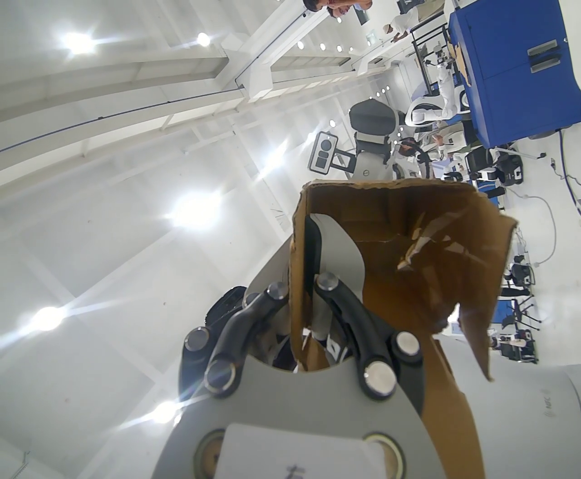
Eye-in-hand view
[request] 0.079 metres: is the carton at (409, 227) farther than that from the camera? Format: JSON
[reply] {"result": true}
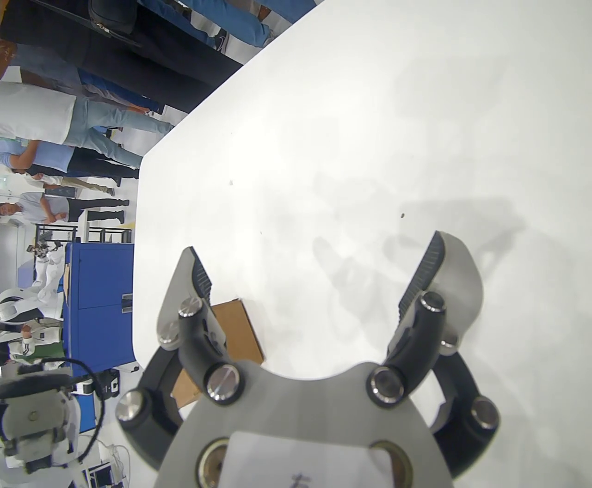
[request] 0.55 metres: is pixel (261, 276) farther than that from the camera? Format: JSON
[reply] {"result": false}
